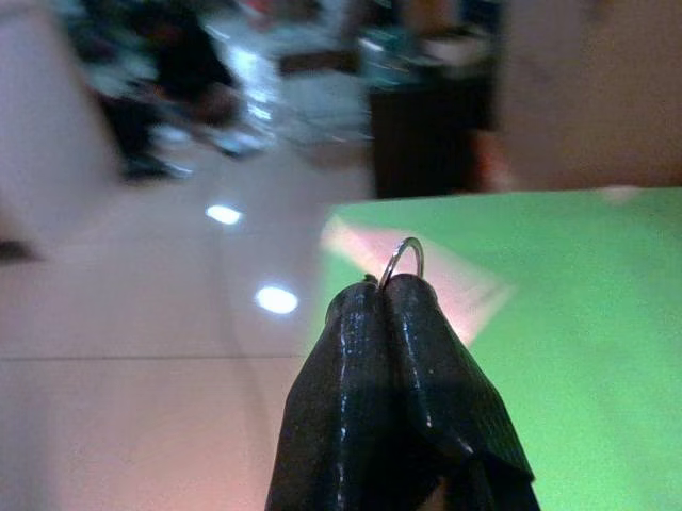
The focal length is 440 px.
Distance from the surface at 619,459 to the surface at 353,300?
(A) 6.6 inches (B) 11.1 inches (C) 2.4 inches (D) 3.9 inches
B
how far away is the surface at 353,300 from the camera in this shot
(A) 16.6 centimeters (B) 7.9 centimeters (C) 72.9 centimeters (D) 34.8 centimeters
B
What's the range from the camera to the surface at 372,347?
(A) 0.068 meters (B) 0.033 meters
A
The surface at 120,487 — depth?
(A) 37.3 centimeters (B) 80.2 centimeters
B
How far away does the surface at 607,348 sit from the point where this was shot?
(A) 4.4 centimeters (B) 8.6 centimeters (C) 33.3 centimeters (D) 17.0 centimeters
C
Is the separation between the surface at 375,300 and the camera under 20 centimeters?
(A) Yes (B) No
A
